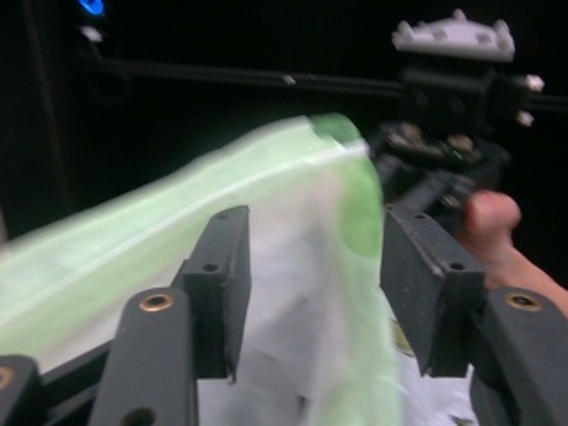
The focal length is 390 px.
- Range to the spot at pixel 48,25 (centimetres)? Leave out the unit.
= 124.8
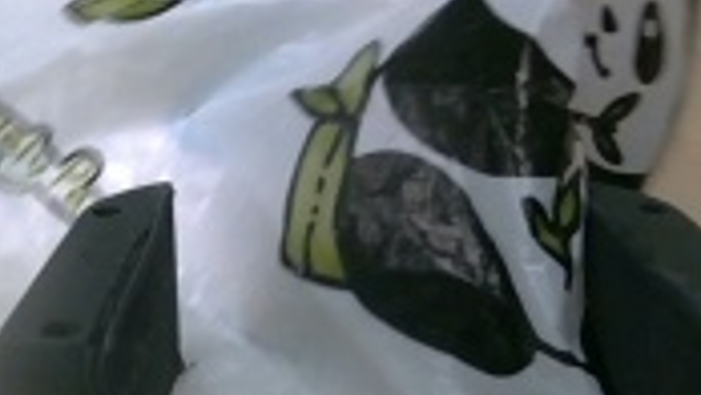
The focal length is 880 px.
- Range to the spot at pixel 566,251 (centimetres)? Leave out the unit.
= 9.3
